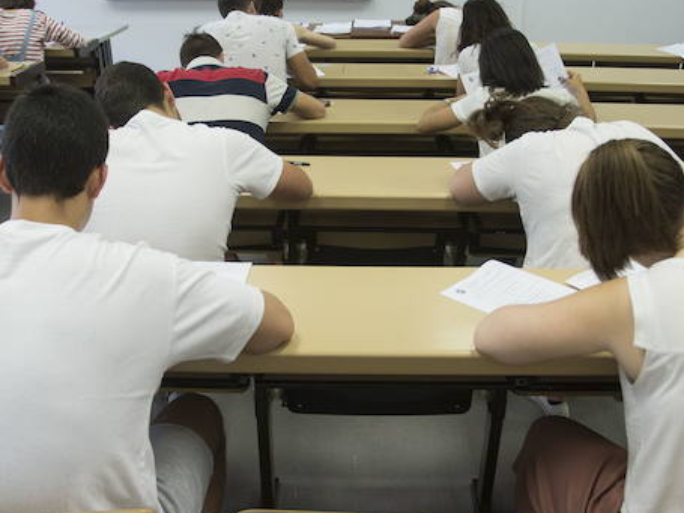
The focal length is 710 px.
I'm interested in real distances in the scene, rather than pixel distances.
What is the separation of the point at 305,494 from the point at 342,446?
0.81ft

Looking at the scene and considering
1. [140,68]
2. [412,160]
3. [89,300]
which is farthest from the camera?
[412,160]

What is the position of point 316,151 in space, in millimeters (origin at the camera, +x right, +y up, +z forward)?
(-127, 520, 3528)

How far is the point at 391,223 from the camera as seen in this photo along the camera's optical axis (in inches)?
109

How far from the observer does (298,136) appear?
3127mm

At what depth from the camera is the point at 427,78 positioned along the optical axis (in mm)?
3895

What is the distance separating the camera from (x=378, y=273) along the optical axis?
65.9 inches

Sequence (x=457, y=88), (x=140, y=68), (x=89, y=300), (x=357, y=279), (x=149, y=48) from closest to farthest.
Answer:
1. (x=89, y=300)
2. (x=357, y=279)
3. (x=140, y=68)
4. (x=457, y=88)
5. (x=149, y=48)

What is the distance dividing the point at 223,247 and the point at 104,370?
0.97m

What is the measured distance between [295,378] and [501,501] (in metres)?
0.89

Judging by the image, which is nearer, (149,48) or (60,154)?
(60,154)

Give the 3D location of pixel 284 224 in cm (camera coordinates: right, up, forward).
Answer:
(-20, 11, 253)

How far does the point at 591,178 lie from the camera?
46.1 inches

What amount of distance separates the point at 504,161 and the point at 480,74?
2.09ft

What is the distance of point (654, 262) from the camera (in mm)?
1170

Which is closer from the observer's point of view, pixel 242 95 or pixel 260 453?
pixel 260 453

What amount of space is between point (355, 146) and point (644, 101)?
170cm

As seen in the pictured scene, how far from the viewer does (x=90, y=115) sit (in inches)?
50.0

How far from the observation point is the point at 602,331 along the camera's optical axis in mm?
1075

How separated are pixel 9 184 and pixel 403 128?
6.35 ft

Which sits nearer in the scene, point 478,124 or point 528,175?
point 528,175

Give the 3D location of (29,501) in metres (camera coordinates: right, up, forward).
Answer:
(-0.46, -0.36, 1.04)

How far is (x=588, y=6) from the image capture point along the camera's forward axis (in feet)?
22.7
